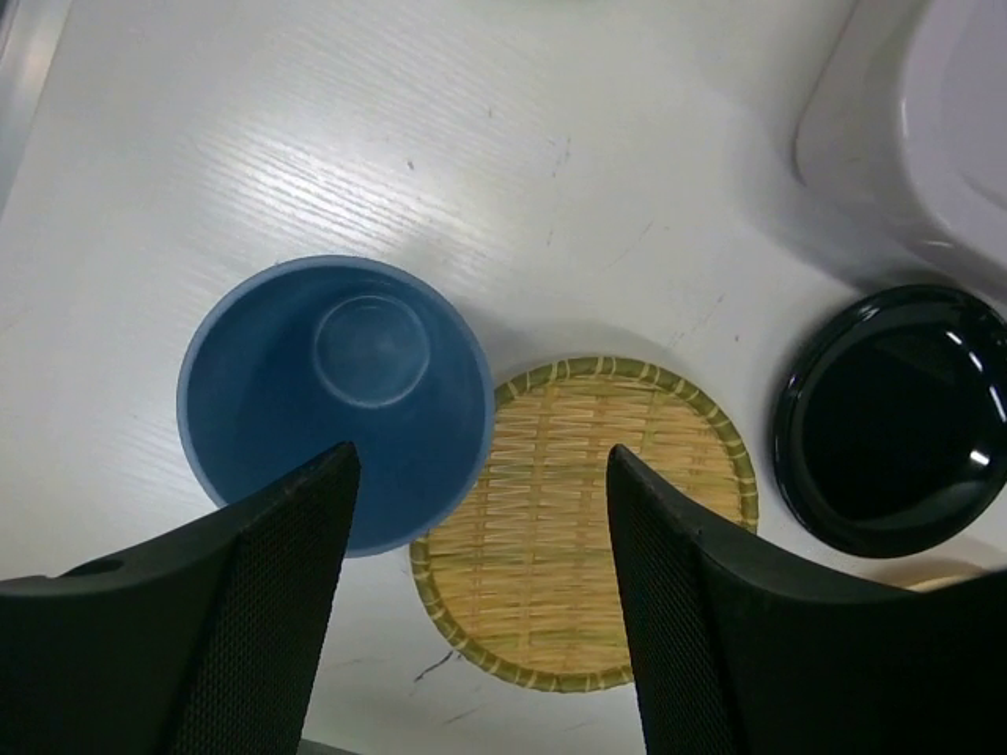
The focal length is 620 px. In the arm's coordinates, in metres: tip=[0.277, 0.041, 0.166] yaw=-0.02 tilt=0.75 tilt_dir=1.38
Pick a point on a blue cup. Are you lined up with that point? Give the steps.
Blue cup: pixel (326, 353)
Where the gripper would land if lowered straight down: (459, 408)
Error right in the picture ≈ -0.054 m
Error up in the picture ≈ 0.009 m
Picture right, in the arm's axes = (cos(yaw), sin(yaw)) = (cos(-0.02), sin(-0.02)) = (1.000, -0.020)
Picture up, in the arm's axes = (-sin(yaw), cos(yaw)) = (0.020, 1.000)
Move = error right × picture right + error up × picture up = -0.054 × (1.000, -0.020) + 0.009 × (0.020, 1.000) = (-0.054, 0.010) m
Target = tip + move = (0.277, 0.041) + (-0.054, 0.010) = (0.223, 0.051) m
Length of the move = √((-0.054)² + 0.010²) = 0.055 m
Lined up (within 0.02 m)? 0.055 ≥ 0.02, so no
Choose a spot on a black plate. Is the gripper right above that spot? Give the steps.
Black plate: pixel (889, 423)
Where the gripper would land if lowered straight down: (459, 408)
Error right in the picture ≈ 0.241 m
Error up in the picture ≈ -0.031 m
Picture right, in the arm's axes = (cos(yaw), sin(yaw)) = (cos(-0.02), sin(-0.02)) = (1.000, -0.020)
Picture up, in the arm's axes = (-sin(yaw), cos(yaw)) = (0.020, 1.000)
Move = error right × picture right + error up × picture up = 0.241 × (1.000, -0.020) + (-0.031) × (0.020, 1.000) = (0.240, -0.036) m
Target = tip + move = (0.277, 0.041) + (0.240, -0.036) = (0.517, 0.005) m
Length of the move = √(0.240² + (-0.036)²) = 0.243 m
Lined up (within 0.02 m)? 0.243 ≥ 0.02, so no
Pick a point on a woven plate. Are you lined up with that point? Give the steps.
Woven plate: pixel (515, 574)
Where the gripper would land if lowered straight down: (459, 408)
Error right in the picture ≈ 0.036 m
Error up in the picture ≈ -0.105 m
Picture right, in the arm's axes = (cos(yaw), sin(yaw)) = (cos(-0.02), sin(-0.02)) = (1.000, -0.020)
Picture up, in the arm's axes = (-sin(yaw), cos(yaw)) = (0.020, 1.000)
Move = error right × picture right + error up × picture up = 0.036 × (1.000, -0.020) + (-0.105) × (0.020, 1.000) = (0.034, -0.106) m
Target = tip + move = (0.277, 0.041) + (0.034, -0.106) = (0.311, -0.065) m
Length of the move = √(0.034² + (-0.106)²) = 0.111 m
Lined up (within 0.02 m)? 0.111 ≥ 0.02, so no
